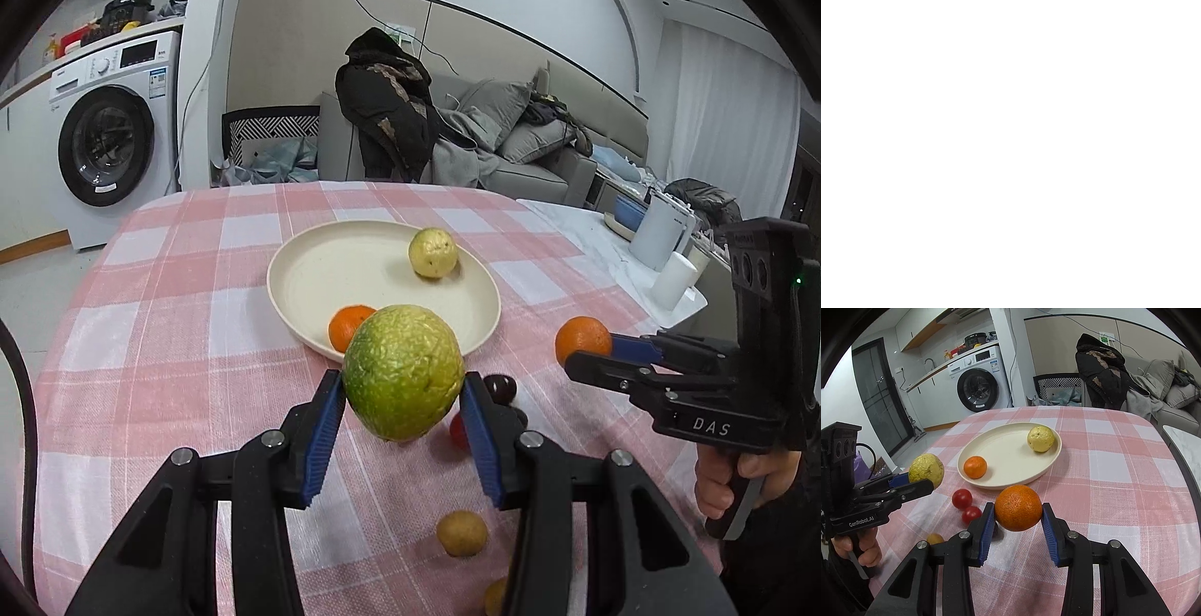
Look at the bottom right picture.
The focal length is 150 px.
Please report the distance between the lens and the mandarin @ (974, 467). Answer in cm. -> ~23.0 cm
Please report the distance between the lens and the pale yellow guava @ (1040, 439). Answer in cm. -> ~23.6 cm
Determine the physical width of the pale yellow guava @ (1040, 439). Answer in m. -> ~0.049 m
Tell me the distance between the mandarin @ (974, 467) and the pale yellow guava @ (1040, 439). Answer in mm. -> ~118 mm
